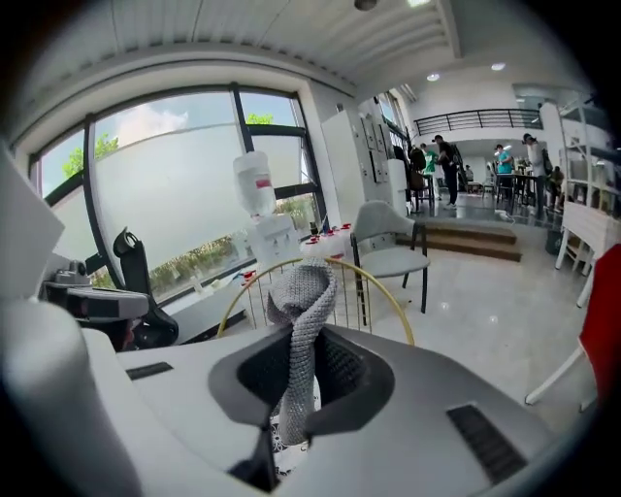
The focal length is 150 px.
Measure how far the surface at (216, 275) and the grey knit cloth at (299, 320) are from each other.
162.4 centimetres.
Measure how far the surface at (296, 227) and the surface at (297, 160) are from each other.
92.3 centimetres.
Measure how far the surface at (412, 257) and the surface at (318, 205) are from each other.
152.1 centimetres.
